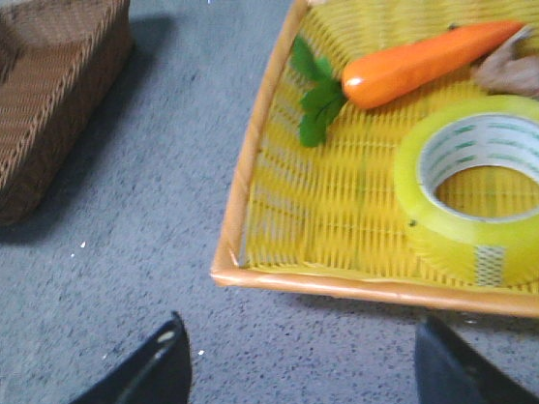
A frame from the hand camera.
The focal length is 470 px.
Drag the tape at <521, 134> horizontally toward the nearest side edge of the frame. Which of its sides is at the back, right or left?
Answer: left
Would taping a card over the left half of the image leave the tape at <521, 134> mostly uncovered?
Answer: yes
